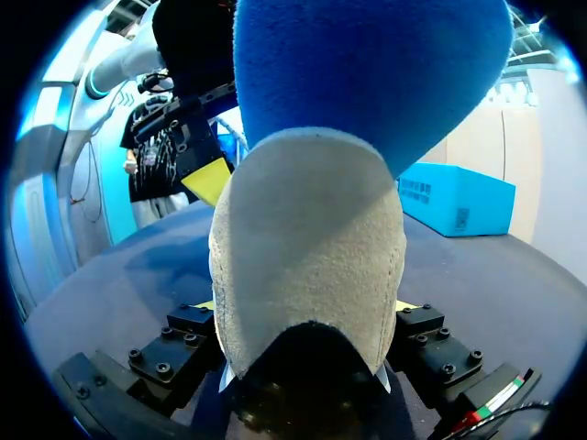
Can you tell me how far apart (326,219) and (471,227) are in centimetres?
43.4

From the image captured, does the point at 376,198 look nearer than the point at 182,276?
Yes

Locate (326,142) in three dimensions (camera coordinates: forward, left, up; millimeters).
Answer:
(53, -6, 24)

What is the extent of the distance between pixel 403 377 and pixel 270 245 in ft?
0.403

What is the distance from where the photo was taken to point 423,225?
378 mm

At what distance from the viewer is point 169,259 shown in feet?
0.693

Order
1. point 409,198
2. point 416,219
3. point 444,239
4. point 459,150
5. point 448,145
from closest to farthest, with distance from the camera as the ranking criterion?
1. point 444,239
2. point 416,219
3. point 409,198
4. point 459,150
5. point 448,145

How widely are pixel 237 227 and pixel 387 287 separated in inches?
2.01

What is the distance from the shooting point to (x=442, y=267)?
208 millimetres

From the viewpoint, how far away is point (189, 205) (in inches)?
20.55

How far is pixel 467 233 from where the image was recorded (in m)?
0.308

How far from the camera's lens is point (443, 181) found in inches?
12.30

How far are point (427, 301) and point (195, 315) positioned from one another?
0.190 meters

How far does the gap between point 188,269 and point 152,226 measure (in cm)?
24.4

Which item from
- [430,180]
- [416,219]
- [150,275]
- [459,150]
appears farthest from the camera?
[459,150]

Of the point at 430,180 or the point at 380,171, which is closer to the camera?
the point at 380,171

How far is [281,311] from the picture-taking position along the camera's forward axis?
5.2 centimetres

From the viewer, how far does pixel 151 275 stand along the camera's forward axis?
0.171 m

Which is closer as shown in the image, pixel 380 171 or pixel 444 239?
pixel 380 171

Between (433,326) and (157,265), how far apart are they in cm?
28.3

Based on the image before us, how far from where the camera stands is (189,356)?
4.7 centimetres

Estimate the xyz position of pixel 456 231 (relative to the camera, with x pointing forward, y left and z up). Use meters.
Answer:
(0.306, -0.304, -0.012)

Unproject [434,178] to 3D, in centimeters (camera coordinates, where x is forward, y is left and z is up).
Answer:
(34.2, -27.5, 10.2)
